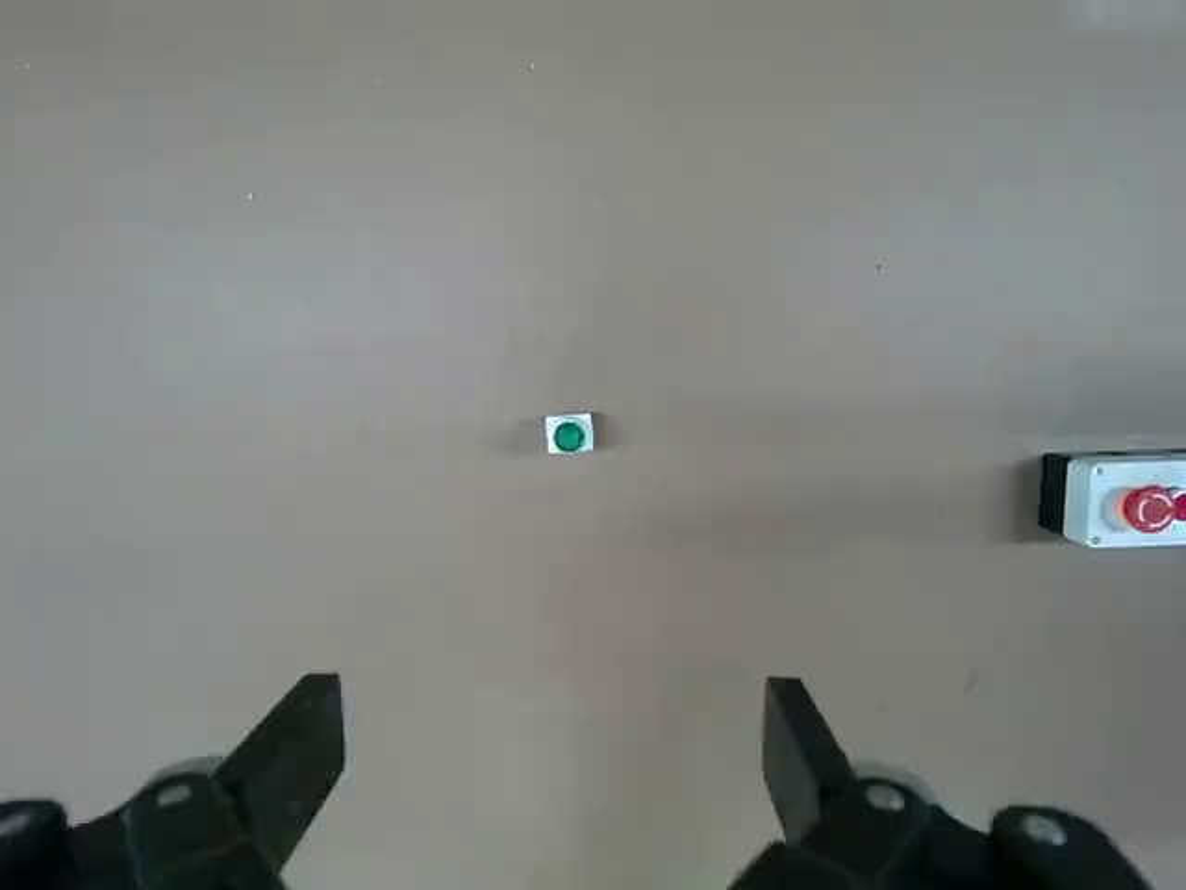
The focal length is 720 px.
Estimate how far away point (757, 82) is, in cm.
59.3
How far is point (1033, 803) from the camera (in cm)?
69.2
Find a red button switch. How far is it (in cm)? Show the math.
Location: (1151, 510)
Edges: (1149, 486), (1149, 533)
Size in pixels = 533 - 486 = 47 px
Actual size ≈ 3.8 cm
Distance from the camera = focal length · actual size / size in pixels = 720 · 3.8 / 47 = 58.2 cm
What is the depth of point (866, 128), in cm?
60.0
